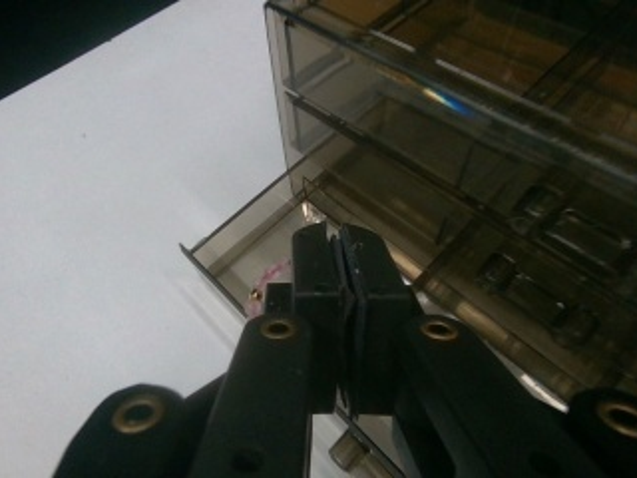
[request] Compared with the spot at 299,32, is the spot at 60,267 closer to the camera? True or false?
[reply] false
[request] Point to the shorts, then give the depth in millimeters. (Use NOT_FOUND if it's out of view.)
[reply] NOT_FOUND
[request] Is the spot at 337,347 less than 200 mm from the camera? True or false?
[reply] true
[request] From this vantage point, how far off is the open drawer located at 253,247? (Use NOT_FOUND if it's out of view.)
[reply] roughly 210 mm
